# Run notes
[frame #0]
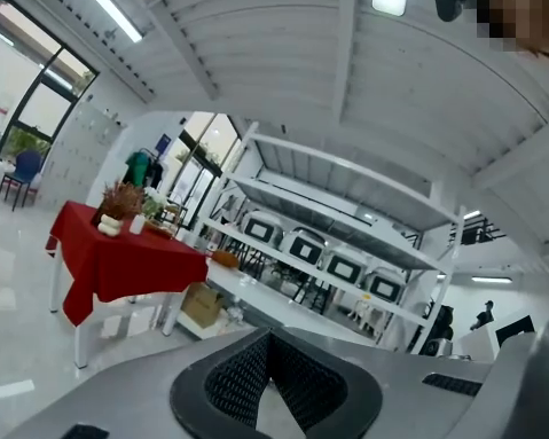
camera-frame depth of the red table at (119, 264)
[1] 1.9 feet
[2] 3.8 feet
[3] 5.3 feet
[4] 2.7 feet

1

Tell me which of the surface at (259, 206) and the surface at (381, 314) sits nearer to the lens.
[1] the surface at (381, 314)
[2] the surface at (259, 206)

2

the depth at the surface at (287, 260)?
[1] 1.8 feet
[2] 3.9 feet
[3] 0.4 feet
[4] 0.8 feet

2

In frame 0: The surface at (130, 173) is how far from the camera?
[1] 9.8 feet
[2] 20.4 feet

1

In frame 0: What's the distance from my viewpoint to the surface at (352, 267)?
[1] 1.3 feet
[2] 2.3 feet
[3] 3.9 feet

3

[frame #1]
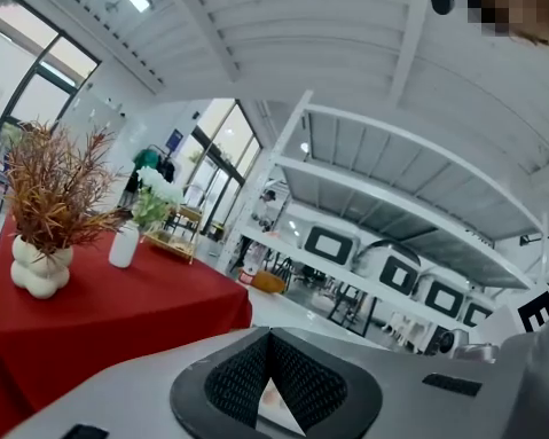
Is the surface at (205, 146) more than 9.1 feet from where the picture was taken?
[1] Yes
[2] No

1

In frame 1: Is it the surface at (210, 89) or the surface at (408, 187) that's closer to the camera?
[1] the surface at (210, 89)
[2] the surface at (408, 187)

2

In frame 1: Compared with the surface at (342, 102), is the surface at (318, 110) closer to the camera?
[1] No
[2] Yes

2

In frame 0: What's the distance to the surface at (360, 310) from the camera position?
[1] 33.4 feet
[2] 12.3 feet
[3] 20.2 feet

2

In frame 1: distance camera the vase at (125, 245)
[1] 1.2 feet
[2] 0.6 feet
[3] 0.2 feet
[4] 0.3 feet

1

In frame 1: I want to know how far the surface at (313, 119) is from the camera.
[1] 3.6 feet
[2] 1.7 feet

1

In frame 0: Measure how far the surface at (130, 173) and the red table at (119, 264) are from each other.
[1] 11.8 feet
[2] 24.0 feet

1

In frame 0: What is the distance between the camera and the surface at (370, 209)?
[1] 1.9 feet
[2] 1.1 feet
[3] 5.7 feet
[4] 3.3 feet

3

